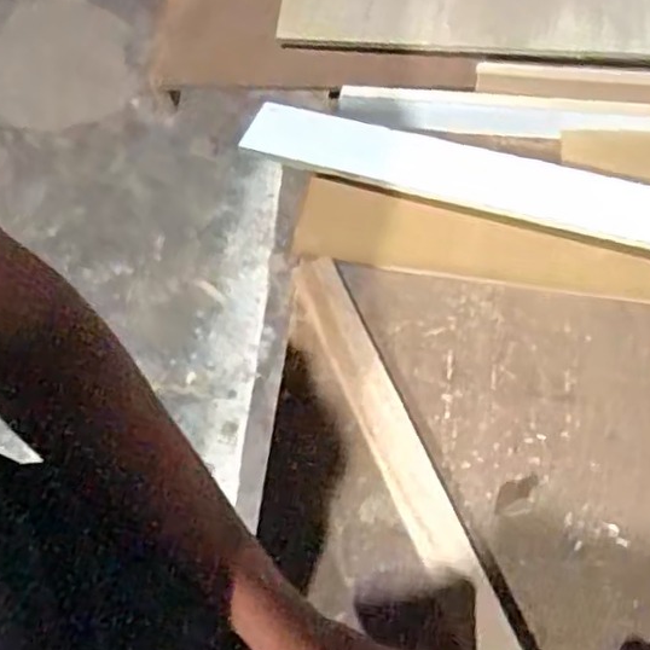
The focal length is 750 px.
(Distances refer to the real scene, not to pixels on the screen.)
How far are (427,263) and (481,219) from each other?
70mm

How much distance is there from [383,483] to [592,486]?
6.97 inches

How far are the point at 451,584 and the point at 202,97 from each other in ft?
4.548

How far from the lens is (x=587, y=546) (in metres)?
0.601

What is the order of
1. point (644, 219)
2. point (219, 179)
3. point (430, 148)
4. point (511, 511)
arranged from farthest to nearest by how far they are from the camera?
point (219, 179) > point (430, 148) > point (644, 219) > point (511, 511)

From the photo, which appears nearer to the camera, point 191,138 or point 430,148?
point 430,148

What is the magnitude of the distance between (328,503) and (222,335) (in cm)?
99.2

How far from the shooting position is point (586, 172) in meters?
0.721

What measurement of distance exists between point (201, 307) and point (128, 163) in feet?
1.182

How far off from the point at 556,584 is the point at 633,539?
0.243ft

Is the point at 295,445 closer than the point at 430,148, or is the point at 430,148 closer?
the point at 295,445

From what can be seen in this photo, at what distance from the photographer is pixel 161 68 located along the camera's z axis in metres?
0.848

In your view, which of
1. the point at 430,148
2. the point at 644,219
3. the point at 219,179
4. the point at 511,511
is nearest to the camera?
the point at 511,511

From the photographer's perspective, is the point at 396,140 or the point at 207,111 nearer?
the point at 396,140

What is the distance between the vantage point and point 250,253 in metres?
1.659

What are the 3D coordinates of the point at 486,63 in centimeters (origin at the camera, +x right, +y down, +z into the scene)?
(16.6, -27.0, 75.4)

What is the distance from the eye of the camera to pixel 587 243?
0.698 meters

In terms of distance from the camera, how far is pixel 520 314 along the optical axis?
704mm

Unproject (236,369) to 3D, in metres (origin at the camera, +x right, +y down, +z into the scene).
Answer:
(-0.178, 0.089, 1.565)

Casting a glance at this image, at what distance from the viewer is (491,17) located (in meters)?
0.821

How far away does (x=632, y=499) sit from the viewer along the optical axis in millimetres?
612

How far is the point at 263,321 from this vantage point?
5.167ft

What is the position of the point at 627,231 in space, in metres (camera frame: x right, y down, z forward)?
(0.288, -0.089, 0.688)
